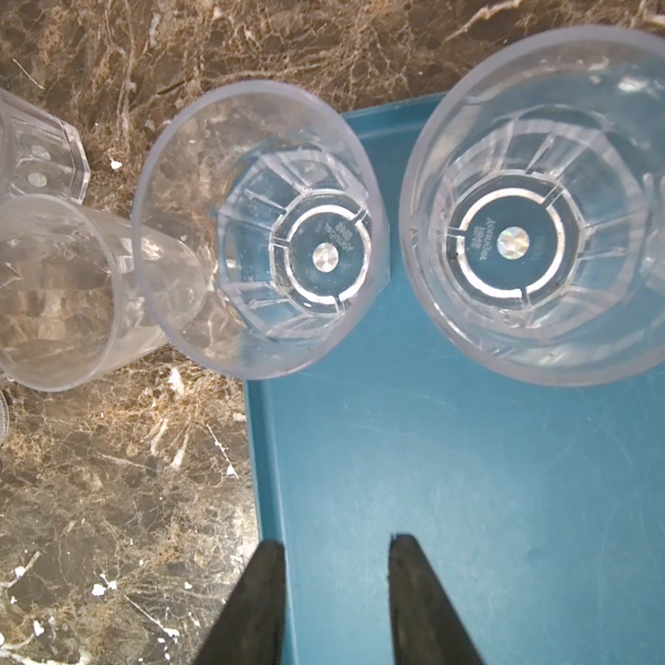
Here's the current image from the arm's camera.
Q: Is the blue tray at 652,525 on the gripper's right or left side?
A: Right
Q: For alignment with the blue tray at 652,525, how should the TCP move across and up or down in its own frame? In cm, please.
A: Right: 14.4 centimetres, down: 7.5 centimetres
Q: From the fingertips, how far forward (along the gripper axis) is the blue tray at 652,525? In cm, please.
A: 7.2 centimetres
